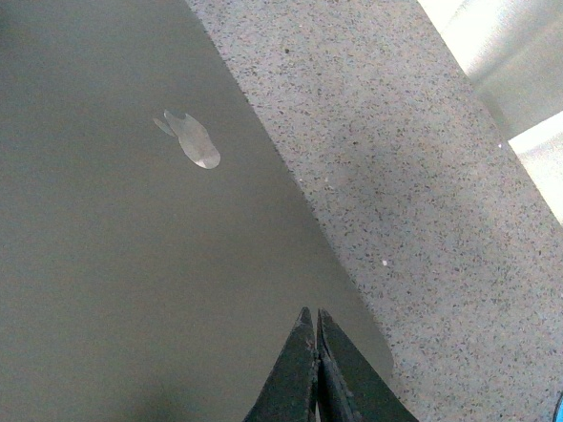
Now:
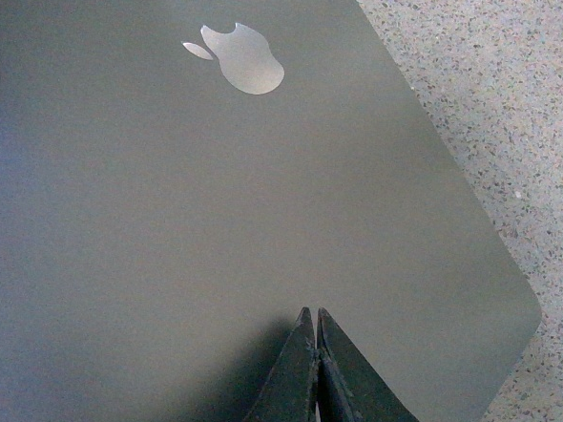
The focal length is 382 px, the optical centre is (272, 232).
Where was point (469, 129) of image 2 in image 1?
[347, 211]
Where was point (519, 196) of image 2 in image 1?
[385, 264]
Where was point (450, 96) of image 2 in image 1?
[332, 185]
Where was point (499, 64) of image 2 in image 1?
[373, 157]
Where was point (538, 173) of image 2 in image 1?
[402, 244]
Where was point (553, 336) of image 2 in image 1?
[409, 376]
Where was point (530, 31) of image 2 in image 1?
[399, 130]
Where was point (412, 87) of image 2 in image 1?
[301, 179]
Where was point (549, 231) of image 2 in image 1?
[408, 291]
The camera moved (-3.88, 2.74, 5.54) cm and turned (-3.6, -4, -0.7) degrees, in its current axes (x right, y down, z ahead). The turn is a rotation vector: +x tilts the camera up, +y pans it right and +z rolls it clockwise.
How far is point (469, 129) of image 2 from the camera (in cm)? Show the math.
In image 1: (347, 211)
Lens distortion: small
With the camera's turn undone = (347, 211) rotated by (3.6, 4, 0.7) degrees = (376, 187)
Parallax in x = 376 - 469 = -93 px
Pixels from centre = 376 - 272 = 104 px
Depth = (focal length × move right - pixels from centre × move ahead) / parallax = (382 × (-3.88) - 104 × 5.54) / (-93) = (-1482.16 - 576.16) / (-93) = -2058.32 / (-93) = 22.1 cm
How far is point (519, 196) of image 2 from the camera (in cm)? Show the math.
In image 1: (385, 264)
Lens distortion: small
With the camera's turn undone = (385, 264) rotated by (3.6, 4, 0.7) degrees = (414, 242)
Parallax in x = 414 - 519 = -105 px
Pixels from centre = 414 - 272 = 142 px
Depth = (focal length × move right - pixels from centre × move ahead) / parallax = (382 × (-3.88) - 142 × 5.54) / (-105) = (-1482.16 - 786.68) / (-105) = -2268.84 / (-105) = 21.6 cm
